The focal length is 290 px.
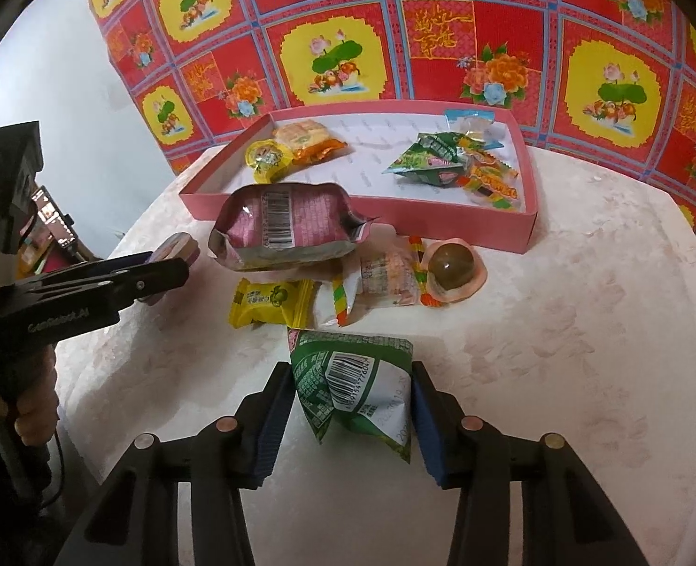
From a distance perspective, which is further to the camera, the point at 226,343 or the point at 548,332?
the point at 226,343

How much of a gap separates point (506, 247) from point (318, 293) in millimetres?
116

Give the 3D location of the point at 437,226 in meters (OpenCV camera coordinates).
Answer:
(0.052, -0.033, 0.162)

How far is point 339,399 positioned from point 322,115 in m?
0.310

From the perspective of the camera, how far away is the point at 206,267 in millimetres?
203

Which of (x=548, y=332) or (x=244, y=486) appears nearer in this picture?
(x=244, y=486)

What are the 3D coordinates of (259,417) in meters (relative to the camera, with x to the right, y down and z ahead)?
(-0.027, 0.041, 0.079)

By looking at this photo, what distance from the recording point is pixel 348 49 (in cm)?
22.3

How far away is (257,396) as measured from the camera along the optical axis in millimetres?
90

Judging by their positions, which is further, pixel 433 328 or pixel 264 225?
pixel 433 328

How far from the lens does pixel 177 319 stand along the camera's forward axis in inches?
7.01

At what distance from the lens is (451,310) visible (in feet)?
0.470

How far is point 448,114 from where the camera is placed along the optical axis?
0.226 meters

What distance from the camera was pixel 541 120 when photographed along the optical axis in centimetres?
20.8

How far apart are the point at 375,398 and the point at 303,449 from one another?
0.168 ft

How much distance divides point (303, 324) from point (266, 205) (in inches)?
2.63

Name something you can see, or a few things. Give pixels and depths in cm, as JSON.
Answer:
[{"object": "green packet", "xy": [351, 383], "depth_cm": 9.7}, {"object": "brown ball sweet", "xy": [453, 266], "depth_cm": 14.4}, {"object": "pink tray", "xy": [444, 220], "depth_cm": 15.7}]

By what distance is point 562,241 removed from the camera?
0.154m
